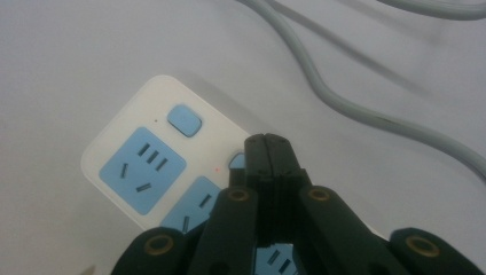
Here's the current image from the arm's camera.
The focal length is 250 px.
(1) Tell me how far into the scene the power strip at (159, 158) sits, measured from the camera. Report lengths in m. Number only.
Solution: 0.128
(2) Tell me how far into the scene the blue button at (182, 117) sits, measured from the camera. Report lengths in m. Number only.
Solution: 0.132
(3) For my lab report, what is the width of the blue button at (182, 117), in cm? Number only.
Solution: 1.2
